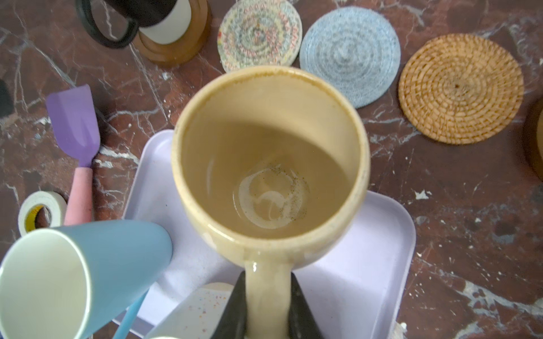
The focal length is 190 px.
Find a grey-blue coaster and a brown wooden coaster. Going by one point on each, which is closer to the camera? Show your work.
Grey-blue coaster: pixel (349, 52), depth ≈ 21.2 cm
Brown wooden coaster: pixel (461, 87), depth ≈ 19.2 cm
Comparison: 19.2 < 21.2
Closer to the camera: brown wooden coaster
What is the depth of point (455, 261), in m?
0.184
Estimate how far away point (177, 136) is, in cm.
8.5
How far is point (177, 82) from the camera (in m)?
0.253
